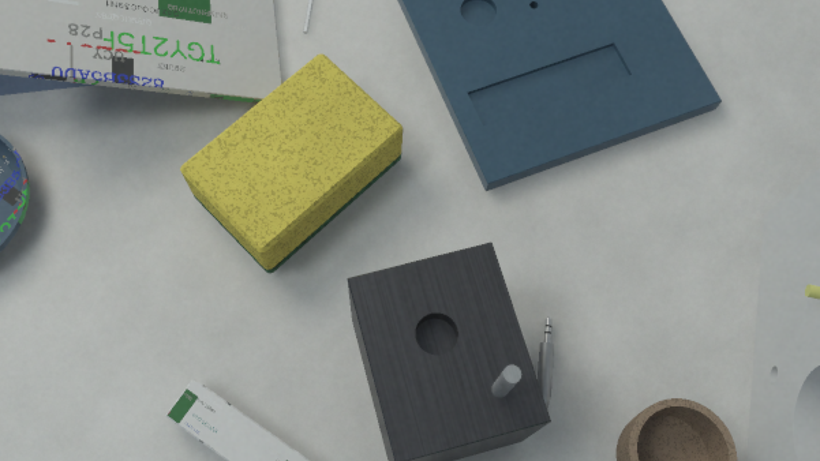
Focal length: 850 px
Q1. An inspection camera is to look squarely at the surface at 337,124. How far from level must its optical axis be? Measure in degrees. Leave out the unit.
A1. 90

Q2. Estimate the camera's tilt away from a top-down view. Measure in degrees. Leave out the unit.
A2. 20

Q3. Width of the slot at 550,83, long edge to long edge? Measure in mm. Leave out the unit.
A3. 23

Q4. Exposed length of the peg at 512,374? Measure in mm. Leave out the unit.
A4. 36

